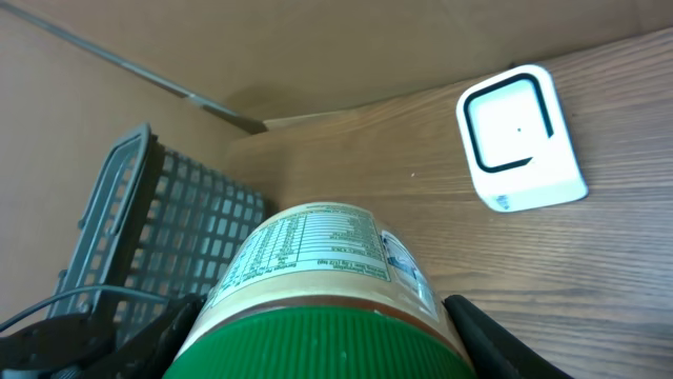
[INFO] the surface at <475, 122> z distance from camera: 34.2 cm
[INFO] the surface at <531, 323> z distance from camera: 32.5 cm
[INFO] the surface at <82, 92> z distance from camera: 76.4 cm
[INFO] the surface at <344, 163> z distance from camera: 59.3 cm
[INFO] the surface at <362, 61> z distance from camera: 49.7 cm
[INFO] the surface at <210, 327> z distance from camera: 6.9 cm
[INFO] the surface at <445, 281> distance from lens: 39.9 cm
